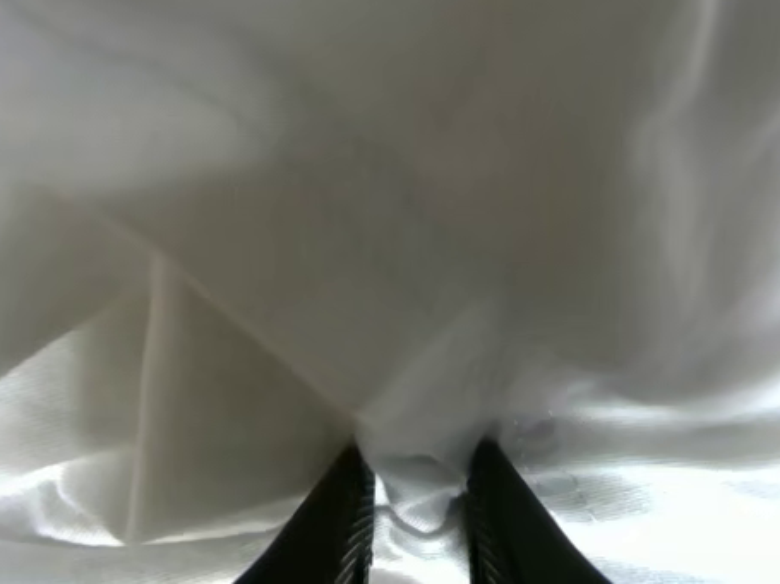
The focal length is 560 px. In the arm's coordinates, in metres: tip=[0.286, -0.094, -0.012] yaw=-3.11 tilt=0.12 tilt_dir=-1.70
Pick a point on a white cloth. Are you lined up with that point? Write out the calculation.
White cloth: at (412, 208)
Spot straight below the gripper: (401, 473)
Gap right in the picture ~ 0.001 m
Gap up in the picture ~ 0.046 m
Picture right, in the arm's axes = (cos(yaw), sin(yaw)) = (cos(-3.11), sin(-3.11)) = (-1.000, -0.032)
Picture up, in the arm's axes = (-sin(yaw), cos(yaw)) = (0.032, -1.000)
Move = gap right * picture right + gap up * picture up = 0.001 * (-1.000, -0.032) + 0.046 * (0.032, -1.000) = (0.000, -0.046) m
Goal = tip + move = (0.286, -0.094) + (0.000, -0.046) = (0.286, -0.140) m
Length of the move = sqrt(0.000**2 + (-0.046)**2) = 0.046 m
Lined up (within 0.02 m)? 0.046 >= 0.02, so no
